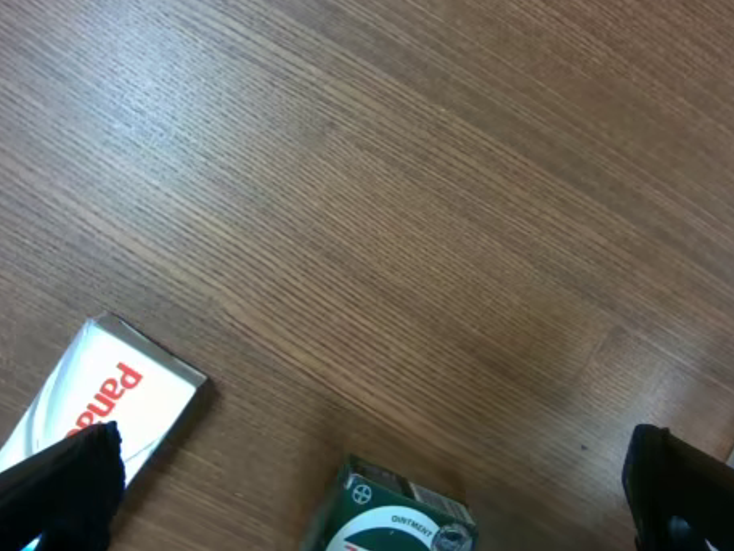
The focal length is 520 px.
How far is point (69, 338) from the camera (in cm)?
22.1
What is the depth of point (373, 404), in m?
0.24
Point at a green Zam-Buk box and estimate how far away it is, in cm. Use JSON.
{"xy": [384, 516], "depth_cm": 21.2}
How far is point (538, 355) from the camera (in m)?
0.25
